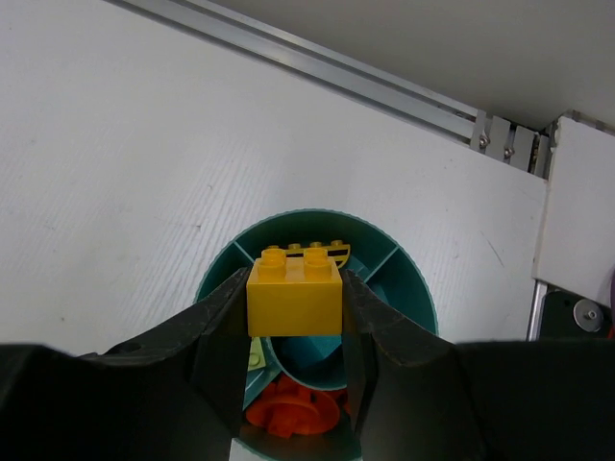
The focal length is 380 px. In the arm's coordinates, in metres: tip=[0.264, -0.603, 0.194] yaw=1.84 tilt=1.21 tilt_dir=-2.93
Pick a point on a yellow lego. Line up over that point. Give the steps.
Yellow lego: pixel (293, 292)
Where the gripper would land: (295, 276)
Gap right in the image ≈ -0.003 m
Gap up in the image ≈ -0.011 m
Image right, in the arm's axes = (cos(yaw), sin(yaw)) = (cos(1.84), sin(1.84)) = (-0.266, 0.964)
Image up, in the arm's axes = (-sin(yaw), cos(yaw)) = (-0.964, -0.266)
Move = gap right * image right + gap up * image up = -0.003 * (-0.266, 0.964) + (-0.011) * (-0.964, -0.266) = (0.011, 0.000) m
Goal = tip + move = (0.264, -0.603) + (0.011, 0.000) = (0.275, -0.603) m
Length of the move = sqrt(0.011^2 + 0.000^2) = 0.011 m
Lined up before the move (within 0.02 m)? 0.011 < 0.02, so yes
